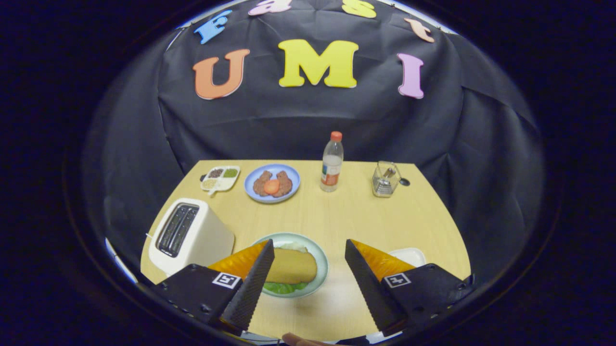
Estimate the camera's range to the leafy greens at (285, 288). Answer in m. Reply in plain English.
Looking through the camera, the leafy greens at (285, 288) is about 0.232 m away.

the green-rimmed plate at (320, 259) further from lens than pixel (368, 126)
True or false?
false

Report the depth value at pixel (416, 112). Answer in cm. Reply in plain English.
In this image, the depth of pixel (416, 112) is roughly 63.1 cm.

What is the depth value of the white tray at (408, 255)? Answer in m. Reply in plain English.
From where the picture was taken, the white tray at (408, 255) is about 0.303 m away.

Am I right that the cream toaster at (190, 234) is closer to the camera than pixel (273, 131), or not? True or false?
true

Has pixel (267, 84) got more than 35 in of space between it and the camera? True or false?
false

